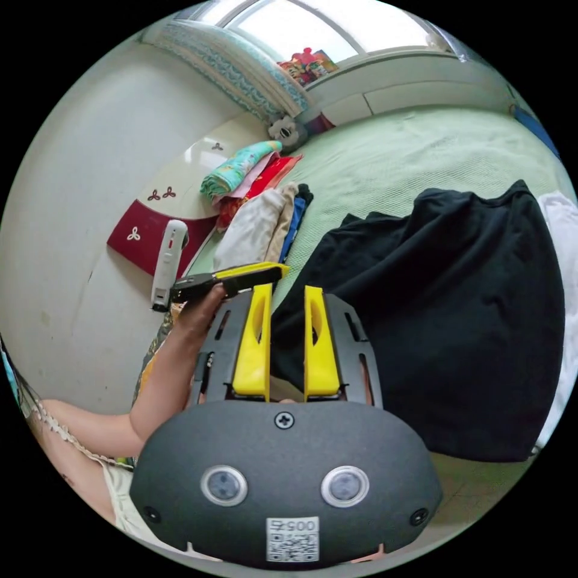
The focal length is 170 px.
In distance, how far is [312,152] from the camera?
87.0cm

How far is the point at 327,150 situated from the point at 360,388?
3.539ft

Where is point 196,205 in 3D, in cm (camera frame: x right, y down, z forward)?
(-61.7, -56.5, 91.4)

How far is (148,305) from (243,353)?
1243 mm

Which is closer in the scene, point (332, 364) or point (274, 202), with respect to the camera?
point (332, 364)

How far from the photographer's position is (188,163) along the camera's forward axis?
837 millimetres

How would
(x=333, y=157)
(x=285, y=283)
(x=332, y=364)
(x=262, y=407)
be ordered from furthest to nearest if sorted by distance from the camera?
(x=333, y=157) > (x=285, y=283) > (x=332, y=364) > (x=262, y=407)

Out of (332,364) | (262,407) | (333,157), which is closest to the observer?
(262,407)

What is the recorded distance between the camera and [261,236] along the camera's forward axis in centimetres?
41.8

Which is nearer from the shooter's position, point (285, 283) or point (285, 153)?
point (285, 283)

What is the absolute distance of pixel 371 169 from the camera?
1.305 feet

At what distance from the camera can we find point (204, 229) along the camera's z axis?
38.54 inches

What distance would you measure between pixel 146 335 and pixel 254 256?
3.551 feet

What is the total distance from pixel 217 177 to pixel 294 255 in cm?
72.4

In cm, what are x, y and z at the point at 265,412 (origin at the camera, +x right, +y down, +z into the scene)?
(-0.8, 3.9, 4.6)

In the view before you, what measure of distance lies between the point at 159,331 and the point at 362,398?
1.185 m

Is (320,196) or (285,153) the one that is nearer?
(320,196)

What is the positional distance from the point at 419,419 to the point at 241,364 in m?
0.216

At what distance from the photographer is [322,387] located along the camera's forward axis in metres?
0.060

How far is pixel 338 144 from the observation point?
0.692m

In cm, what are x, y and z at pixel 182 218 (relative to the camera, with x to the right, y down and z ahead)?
(-68.6, -46.8, 87.7)

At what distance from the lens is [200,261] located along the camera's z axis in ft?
2.985

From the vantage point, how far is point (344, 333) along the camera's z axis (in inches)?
3.18
